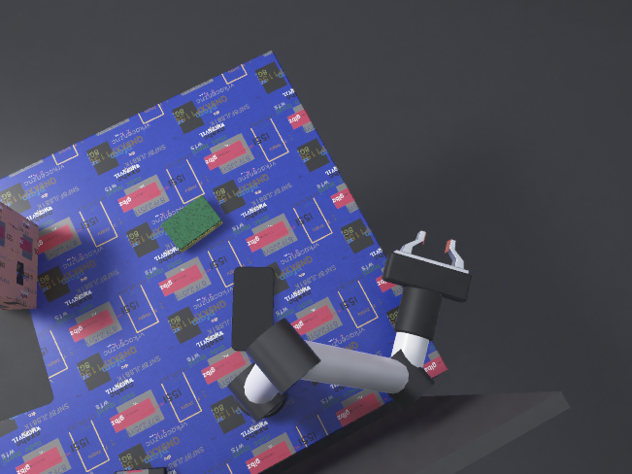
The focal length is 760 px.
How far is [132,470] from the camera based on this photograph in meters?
1.29

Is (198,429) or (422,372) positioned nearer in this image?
(422,372)

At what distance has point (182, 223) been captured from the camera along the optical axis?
138.2cm

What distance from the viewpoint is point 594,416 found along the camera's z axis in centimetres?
196.3

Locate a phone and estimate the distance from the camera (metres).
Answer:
(251, 305), 1.371 metres

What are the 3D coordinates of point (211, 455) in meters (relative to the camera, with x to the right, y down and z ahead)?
(-0.182, 0.379, 1.324)

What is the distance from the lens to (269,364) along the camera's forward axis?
100.7 centimetres

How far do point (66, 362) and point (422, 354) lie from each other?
0.63 metres

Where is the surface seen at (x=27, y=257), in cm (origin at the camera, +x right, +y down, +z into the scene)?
(-50.6, 3.7, 134.6)

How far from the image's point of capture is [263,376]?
107.1 cm

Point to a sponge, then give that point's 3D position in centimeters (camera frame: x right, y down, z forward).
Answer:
[191, 223], at (-22.5, -2.4, 138.2)

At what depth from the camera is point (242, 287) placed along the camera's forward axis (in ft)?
4.52

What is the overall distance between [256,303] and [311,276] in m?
0.11

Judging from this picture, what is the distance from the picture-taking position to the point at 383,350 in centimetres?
136.2

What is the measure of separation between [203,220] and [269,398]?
36.7 cm

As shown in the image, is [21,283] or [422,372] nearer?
[422,372]

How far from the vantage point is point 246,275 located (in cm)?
138.3

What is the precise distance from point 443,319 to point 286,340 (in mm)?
1077
